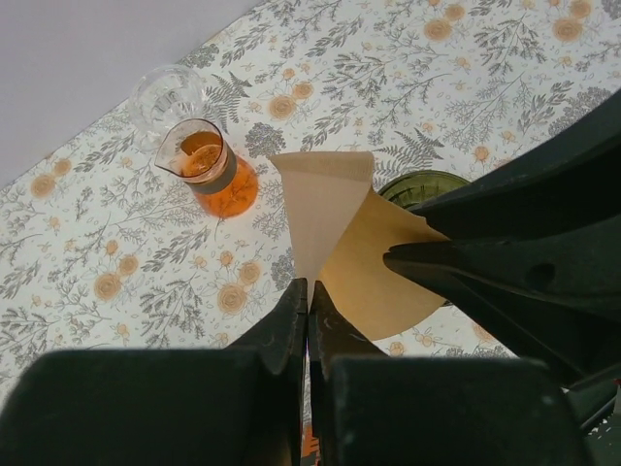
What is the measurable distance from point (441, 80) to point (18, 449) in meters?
0.609

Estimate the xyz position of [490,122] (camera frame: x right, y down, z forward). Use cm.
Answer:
(24.8, -15.8, 52.2)

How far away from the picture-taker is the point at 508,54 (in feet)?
1.784

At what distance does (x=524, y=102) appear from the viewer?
1.718 feet

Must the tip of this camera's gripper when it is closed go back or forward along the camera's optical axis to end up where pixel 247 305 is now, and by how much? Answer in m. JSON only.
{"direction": "forward", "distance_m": 0.350}

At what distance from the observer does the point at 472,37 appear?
55.7cm

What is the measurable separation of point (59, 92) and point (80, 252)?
227 mm

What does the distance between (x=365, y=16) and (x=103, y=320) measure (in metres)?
0.596

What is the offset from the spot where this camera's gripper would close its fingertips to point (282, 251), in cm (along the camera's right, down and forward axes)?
(-3.7, 0.1, 36.2)

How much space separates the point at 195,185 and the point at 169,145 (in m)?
0.055

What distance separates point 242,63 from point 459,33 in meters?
0.334

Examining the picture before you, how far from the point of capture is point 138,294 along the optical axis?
0.520 meters

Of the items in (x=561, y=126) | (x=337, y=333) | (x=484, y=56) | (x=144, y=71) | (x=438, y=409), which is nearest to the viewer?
(x=438, y=409)

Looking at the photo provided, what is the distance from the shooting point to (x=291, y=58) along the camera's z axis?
0.583 m

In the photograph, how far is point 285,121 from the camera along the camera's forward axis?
1.831ft

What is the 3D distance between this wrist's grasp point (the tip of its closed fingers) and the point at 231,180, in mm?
336

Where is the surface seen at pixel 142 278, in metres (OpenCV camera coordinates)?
(-0.236, 0.058, 0.525)

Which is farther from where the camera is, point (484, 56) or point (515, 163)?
point (484, 56)

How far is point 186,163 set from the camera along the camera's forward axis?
44.4 centimetres

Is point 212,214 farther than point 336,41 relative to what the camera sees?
No

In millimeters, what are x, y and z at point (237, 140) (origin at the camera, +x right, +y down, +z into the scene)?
(-111, -143, 560)

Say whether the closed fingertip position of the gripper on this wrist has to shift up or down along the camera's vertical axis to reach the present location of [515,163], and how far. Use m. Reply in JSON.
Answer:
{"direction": "up", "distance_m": 0.043}

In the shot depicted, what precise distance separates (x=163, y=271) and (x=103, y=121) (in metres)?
0.271

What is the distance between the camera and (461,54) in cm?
55.2

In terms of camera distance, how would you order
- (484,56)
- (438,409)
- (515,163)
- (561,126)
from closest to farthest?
1. (438,409)
2. (515,163)
3. (561,126)
4. (484,56)

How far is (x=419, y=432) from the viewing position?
30mm

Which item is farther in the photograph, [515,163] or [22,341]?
[22,341]
